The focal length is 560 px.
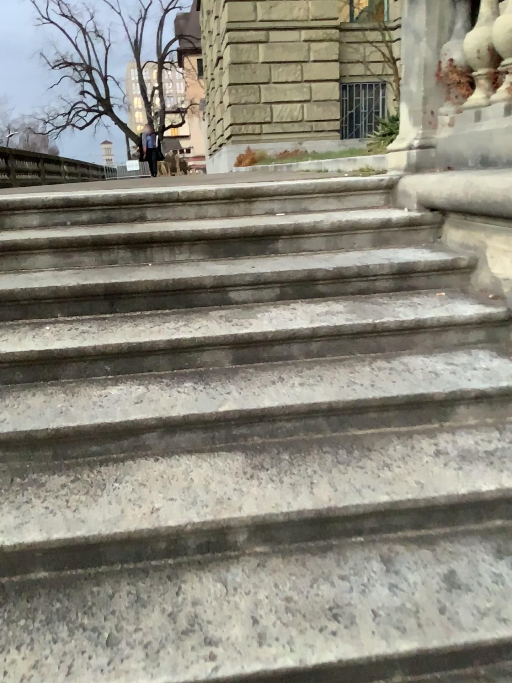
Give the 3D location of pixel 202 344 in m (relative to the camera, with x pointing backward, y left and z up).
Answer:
(-2.07, 0.19, -0.04)

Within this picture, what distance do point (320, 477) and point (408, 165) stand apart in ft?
6.86

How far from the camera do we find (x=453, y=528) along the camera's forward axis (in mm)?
1520

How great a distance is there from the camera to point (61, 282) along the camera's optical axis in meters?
2.19

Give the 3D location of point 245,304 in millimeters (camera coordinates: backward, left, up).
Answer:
(-2168, 37, 115)

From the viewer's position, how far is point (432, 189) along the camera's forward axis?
7.41 feet

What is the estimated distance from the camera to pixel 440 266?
92.0 inches

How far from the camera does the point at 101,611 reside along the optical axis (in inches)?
51.6

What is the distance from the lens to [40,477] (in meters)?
1.59

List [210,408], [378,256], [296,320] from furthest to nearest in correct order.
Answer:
[378,256], [296,320], [210,408]

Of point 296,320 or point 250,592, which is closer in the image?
point 250,592

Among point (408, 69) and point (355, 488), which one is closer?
point (355, 488)

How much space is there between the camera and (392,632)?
1.22 meters

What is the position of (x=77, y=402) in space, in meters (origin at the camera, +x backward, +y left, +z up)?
(-1.75, 0.55, -0.21)

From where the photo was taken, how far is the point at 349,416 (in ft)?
5.81

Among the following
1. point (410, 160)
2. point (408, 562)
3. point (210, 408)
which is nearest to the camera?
point (408, 562)

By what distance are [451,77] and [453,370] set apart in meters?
1.63

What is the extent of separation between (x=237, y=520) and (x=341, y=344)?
84cm

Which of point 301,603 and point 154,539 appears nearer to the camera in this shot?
point 301,603

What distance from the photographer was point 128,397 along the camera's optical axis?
1773 mm

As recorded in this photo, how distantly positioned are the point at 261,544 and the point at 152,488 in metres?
0.33

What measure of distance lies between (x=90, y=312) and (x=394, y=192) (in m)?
1.59

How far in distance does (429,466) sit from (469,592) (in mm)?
352
